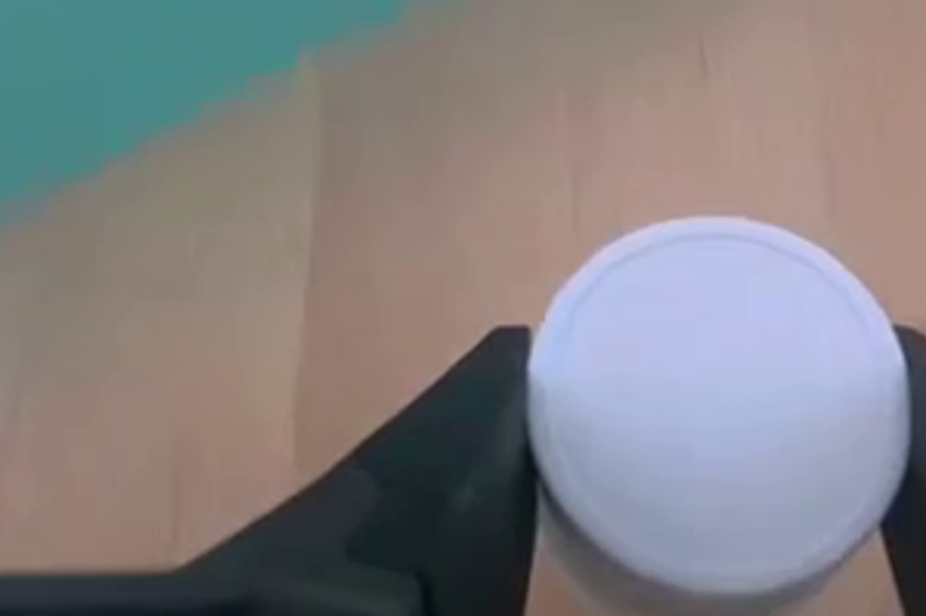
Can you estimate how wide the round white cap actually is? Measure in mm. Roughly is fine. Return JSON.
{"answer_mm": 34}
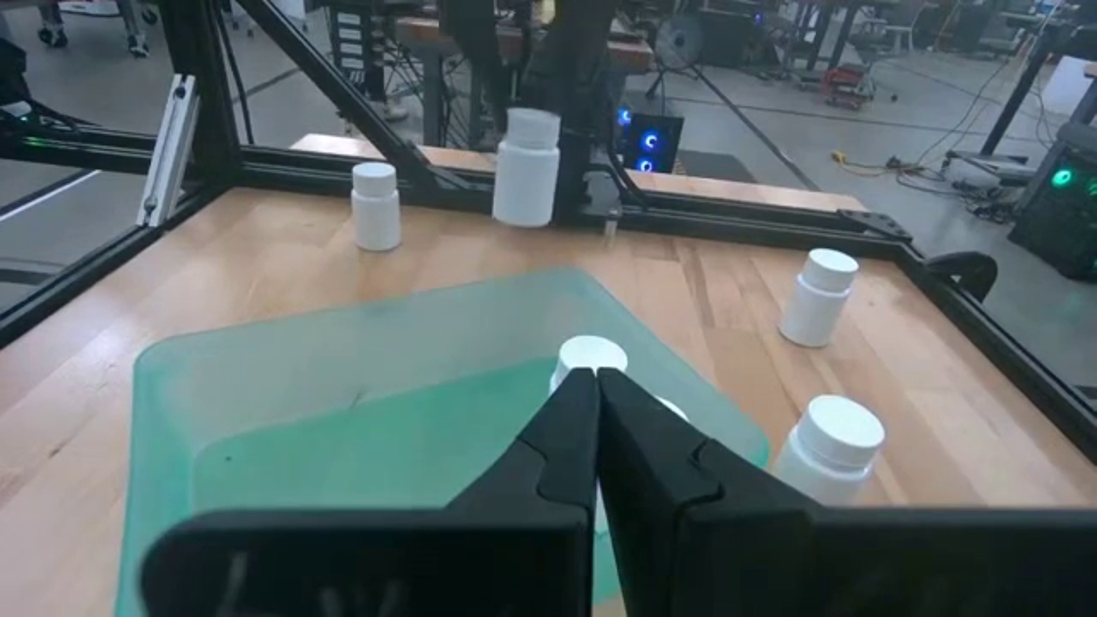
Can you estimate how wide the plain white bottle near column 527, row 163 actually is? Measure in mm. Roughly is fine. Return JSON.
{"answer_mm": 38}
